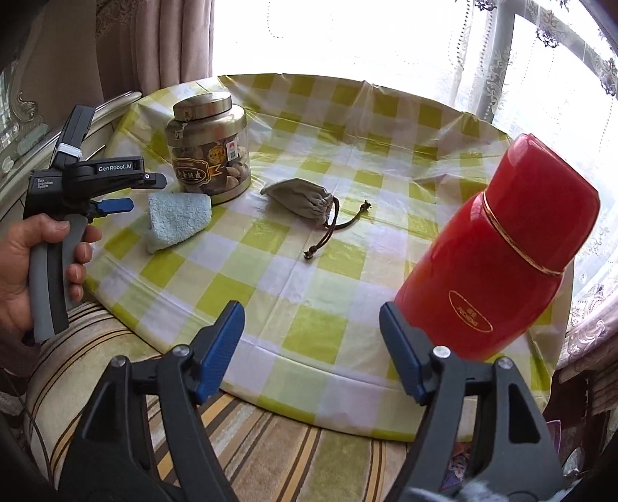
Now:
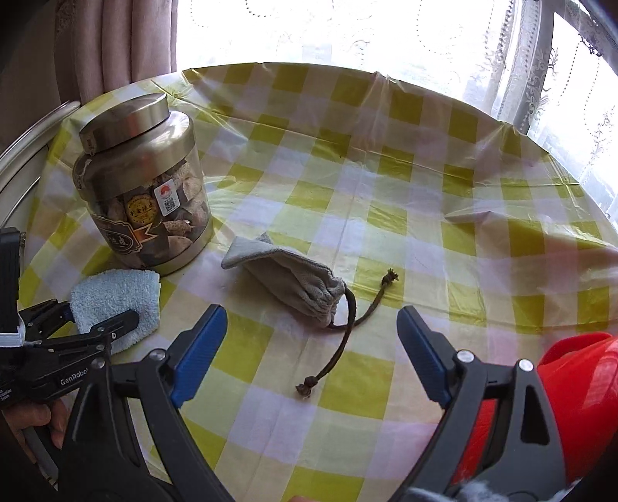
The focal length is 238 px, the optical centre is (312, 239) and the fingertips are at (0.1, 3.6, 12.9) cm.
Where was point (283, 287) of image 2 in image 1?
[297, 204]
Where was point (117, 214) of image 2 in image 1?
[200, 156]
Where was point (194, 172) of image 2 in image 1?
[241, 143]
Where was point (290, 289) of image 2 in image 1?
[301, 203]
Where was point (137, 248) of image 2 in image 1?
[207, 180]
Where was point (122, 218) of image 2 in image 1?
[203, 159]
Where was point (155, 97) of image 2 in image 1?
[226, 94]
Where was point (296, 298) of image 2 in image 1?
[305, 208]
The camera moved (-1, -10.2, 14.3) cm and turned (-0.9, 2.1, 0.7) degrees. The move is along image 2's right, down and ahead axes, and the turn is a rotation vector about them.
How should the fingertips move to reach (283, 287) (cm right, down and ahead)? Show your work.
Match in image 1: (297, 204)
Lens distortion: small
Corrected for the turn = (297, 204) rotated by (0.9, -2.1, -0.7) degrees = (288, 200)
Shift in y = 200 - 287 = -87 px
Pixels from centre = 200 - 239 = -39 px
Depth = (focal length × move down - pixels from centre × move ahead) / shift = (238 × (-10.2) - (-39) × 14.3) / (-87) = (-2427.6 - (-557.7)) / (-87) = -1869.9 / (-87) = 21.5 cm
Right of the camera = (x - centre x) × depth / focal length = (283 - 312) × 21.5 / 238 = -2.6 cm
Down from the camera = (y - centre y) × depth / focal length = (287 - 239) × 21.5 / 238 = 4.3 cm
From the fingertips = (right, down, depth) - fingertips = (-2.6, 4.3, 21.5) - (0.1, 3.6, 12.9) = (-2.7, 0.7, 8.6) cm
Would closing now pinch that exact spot? no
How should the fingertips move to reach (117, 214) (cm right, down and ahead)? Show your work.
Match in image 1: (200, 156)
Lens distortion: too large to triangulate
Depth by eye ≈ 15.0 cm
Right of the camera ≈ -16.5 cm
Down from the camera ≈ -2.1 cm
From the fingertips = (right, down, depth) - fingertips = (-16.5, -2.1, 15.0) - (0.1, 3.6, 12.9) = (-16.6, -5.7, 2.1) cm
Would closing now pinch that exact spot? no
